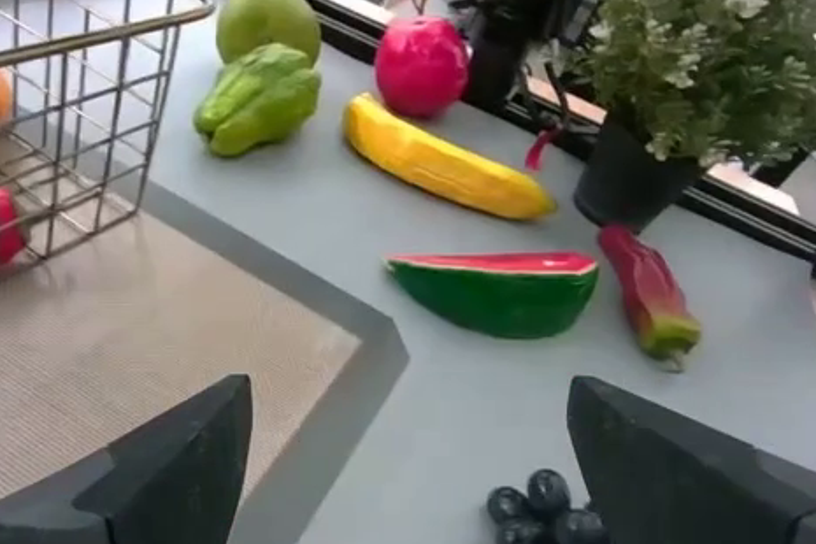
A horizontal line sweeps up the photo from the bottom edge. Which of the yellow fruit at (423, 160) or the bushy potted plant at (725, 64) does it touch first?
the yellow fruit
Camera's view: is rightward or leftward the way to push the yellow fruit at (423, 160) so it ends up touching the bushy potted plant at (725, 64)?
rightward
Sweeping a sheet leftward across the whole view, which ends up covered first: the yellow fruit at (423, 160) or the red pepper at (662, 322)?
the red pepper
